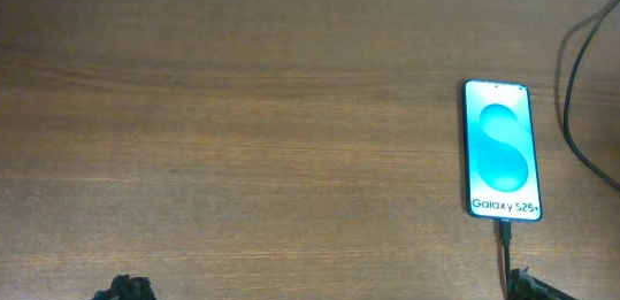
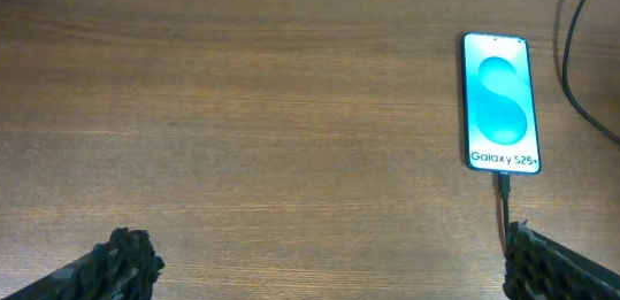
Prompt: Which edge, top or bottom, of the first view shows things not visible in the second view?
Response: Top

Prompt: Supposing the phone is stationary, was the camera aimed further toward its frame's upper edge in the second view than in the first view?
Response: No

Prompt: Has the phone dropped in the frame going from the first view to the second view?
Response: No

